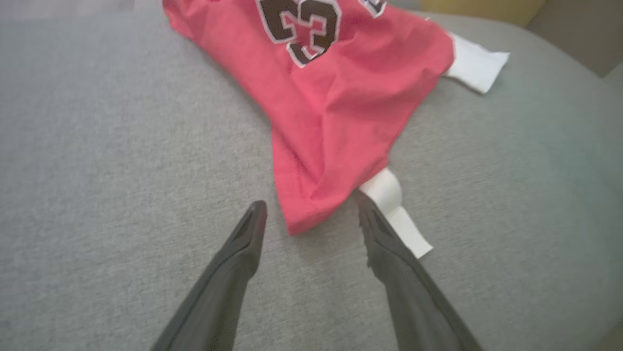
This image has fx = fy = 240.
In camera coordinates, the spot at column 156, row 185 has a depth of 0.143 metres.
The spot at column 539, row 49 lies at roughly 0.395 metres from the camera.
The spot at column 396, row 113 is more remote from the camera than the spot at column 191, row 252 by 0.067 metres.
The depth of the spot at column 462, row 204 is 0.175 metres.
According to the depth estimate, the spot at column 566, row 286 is 0.166 metres from the camera.
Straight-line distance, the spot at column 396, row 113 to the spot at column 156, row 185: 0.183 metres.
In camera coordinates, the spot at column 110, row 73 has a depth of 0.189 metres.
